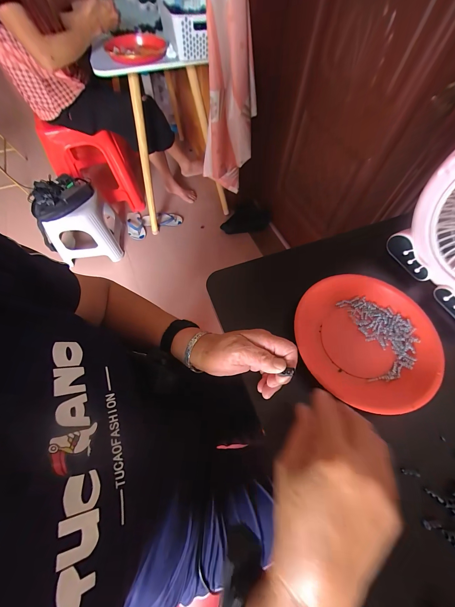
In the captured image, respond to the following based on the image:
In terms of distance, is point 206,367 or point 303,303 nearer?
point 206,367

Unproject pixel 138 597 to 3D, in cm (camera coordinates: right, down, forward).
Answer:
(-10.2, 33.4, 27.0)

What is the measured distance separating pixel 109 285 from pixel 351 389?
0.38m

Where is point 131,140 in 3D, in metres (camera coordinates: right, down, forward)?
(-0.440, -0.744, 1.085)

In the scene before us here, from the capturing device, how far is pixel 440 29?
0.50 metres

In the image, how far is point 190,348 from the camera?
293mm

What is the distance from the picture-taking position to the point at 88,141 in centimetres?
105.4

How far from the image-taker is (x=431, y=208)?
0.35 meters

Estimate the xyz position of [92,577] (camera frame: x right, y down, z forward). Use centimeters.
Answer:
(-9.3, 18.9, 16.5)

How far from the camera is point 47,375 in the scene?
203mm

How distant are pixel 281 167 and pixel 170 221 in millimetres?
683

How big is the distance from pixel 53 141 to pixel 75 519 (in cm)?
152.1

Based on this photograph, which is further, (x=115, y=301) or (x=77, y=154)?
(x=77, y=154)

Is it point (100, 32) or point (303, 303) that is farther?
point (100, 32)

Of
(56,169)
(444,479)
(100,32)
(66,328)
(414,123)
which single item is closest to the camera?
(66,328)

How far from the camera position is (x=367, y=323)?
361mm

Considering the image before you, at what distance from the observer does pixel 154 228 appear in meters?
1.38

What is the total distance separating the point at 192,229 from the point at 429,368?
1.35 m

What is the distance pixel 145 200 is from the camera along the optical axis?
141.3 cm

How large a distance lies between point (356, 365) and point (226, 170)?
1162 millimetres

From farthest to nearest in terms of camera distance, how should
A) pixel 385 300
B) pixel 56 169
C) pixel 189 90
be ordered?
pixel 189 90
pixel 56 169
pixel 385 300

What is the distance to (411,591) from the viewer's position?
232 millimetres
